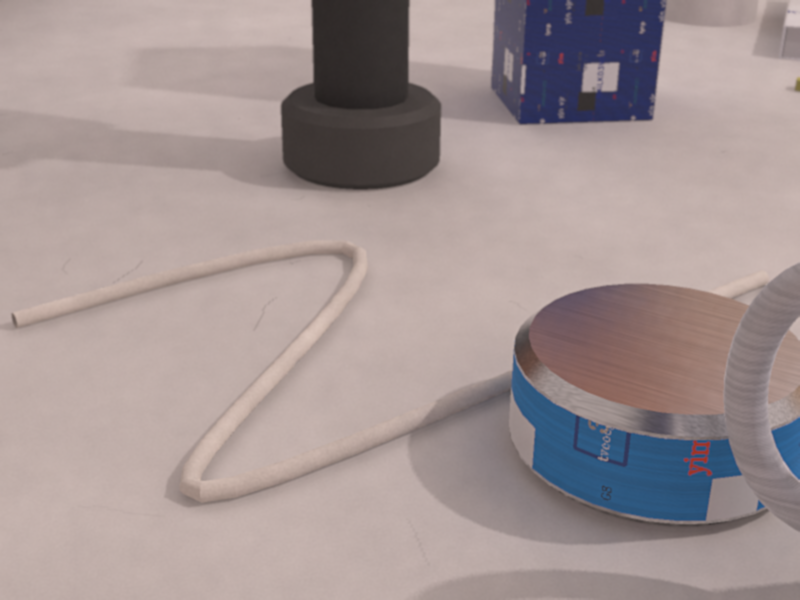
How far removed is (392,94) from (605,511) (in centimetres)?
27.6

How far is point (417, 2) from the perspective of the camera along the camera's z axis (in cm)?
91.1

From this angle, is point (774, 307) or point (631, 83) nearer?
point (774, 307)

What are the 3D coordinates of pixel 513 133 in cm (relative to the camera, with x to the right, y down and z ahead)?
(6.1, -9.0, 59.7)

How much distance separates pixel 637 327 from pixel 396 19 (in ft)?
0.783

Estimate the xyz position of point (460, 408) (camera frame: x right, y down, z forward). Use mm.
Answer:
(19, 34, 341)

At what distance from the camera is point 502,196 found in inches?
20.14

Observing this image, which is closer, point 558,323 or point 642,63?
point 558,323

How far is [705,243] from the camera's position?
0.464 metres

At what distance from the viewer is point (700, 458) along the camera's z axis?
27.8 centimetres

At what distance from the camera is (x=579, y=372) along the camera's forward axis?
0.971ft

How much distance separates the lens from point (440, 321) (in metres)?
0.398

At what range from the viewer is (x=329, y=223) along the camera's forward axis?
48.0cm

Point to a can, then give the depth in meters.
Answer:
[642,403], 0.282 meters

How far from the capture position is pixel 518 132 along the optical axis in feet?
1.964

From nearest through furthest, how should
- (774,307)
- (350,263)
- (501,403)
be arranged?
(774,307) → (501,403) → (350,263)

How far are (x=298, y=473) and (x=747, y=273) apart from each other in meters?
0.218

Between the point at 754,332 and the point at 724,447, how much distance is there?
0.045 m
